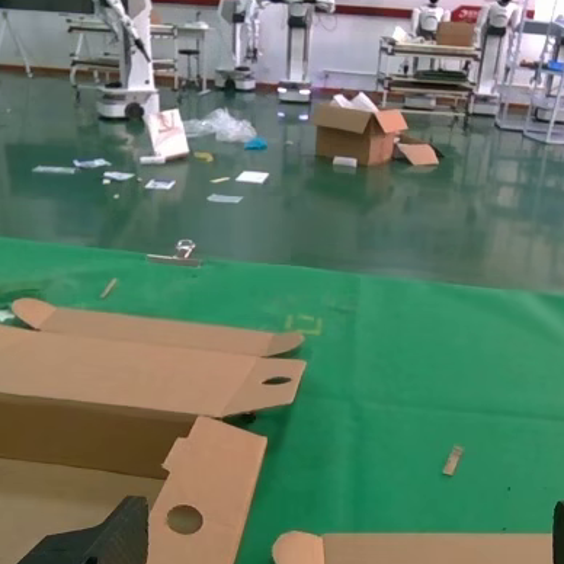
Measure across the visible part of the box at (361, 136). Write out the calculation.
True size: about 55.9 cm
Opposite edges: (317, 132), (394, 139)
Size in the image = sqrt((394 - 317)^2 + (139 - 132)^2) = 77 px
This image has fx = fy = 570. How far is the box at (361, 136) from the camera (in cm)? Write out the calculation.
Depth = focal length * true size / size in the image = 570 * 55.9 / 77 = 413.8 cm
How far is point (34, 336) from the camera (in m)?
0.553
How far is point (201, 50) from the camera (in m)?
5.648
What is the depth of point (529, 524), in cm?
39.1
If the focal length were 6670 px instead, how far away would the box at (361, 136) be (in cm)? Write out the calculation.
Depth = focal length * true size / size in the image = 6670 * 55.9 / 77 = 4842.2 cm
